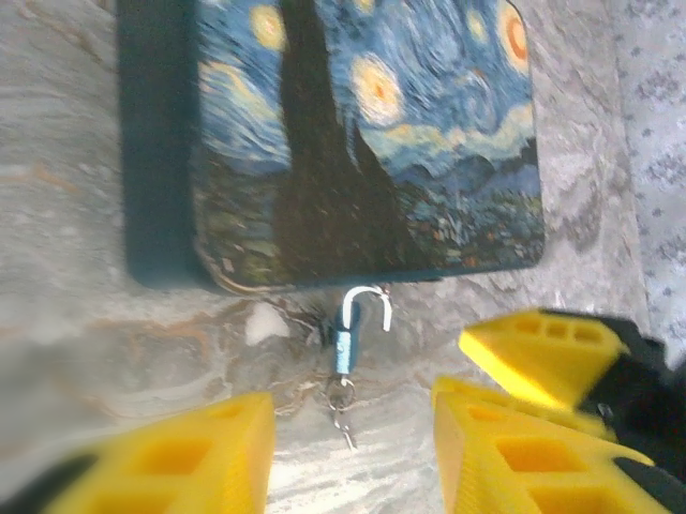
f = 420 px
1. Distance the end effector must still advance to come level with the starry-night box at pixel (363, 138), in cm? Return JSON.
{"result_cm": 6.2}
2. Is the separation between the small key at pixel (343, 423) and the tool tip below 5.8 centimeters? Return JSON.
{"result": false}
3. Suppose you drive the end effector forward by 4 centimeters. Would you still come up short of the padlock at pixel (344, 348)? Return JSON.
{"result": true}
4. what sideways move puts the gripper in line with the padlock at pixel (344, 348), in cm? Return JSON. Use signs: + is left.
{"left_cm": 0.4}
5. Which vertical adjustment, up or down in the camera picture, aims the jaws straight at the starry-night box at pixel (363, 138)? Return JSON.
{"result": "up"}
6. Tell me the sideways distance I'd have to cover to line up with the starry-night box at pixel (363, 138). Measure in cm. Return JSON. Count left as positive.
{"left_cm": -0.3}
